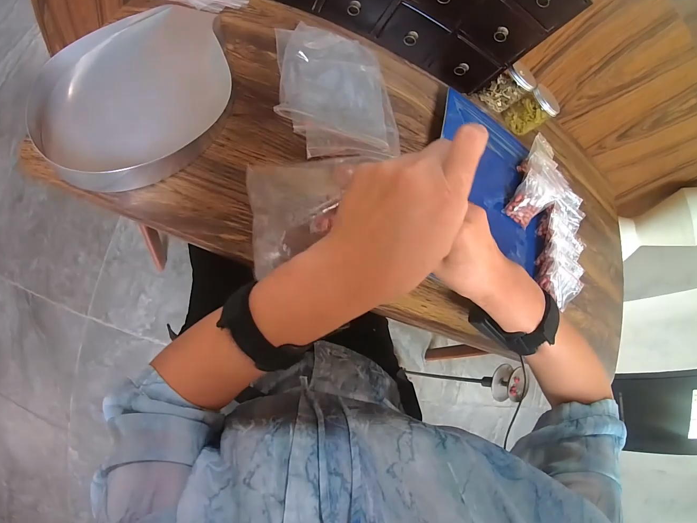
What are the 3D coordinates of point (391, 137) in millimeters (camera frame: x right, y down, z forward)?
(54, -155, 385)

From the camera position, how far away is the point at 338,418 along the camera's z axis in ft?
0.824

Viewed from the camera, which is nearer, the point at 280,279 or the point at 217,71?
the point at 280,279

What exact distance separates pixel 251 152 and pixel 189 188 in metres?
0.076

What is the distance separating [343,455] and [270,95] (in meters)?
0.374

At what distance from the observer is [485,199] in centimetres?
49.7

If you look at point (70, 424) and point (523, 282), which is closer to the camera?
point (523, 282)

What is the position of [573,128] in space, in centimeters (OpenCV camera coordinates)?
(64.6, -37.8, 71.1)

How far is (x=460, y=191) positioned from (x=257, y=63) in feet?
1.069

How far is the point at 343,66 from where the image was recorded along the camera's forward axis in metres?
0.390

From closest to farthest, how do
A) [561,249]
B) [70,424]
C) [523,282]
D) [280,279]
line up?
[280,279]
[523,282]
[561,249]
[70,424]

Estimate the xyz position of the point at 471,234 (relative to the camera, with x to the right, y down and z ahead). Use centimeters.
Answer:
(9.3, -2.0, 23.4)

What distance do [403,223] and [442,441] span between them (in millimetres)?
201

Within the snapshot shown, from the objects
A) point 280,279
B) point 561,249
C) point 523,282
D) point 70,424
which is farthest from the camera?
point 70,424

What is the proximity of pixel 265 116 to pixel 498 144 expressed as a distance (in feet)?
1.217

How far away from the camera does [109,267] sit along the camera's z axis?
33.03 inches

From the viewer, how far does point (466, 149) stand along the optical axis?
17.0cm

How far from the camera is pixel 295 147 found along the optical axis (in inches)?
13.70

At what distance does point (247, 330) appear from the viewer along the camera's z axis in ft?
0.665

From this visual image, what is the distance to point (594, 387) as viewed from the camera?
259mm

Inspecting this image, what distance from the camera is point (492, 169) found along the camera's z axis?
48.0 centimetres

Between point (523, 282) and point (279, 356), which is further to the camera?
point (523, 282)

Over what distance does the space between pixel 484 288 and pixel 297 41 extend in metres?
0.375
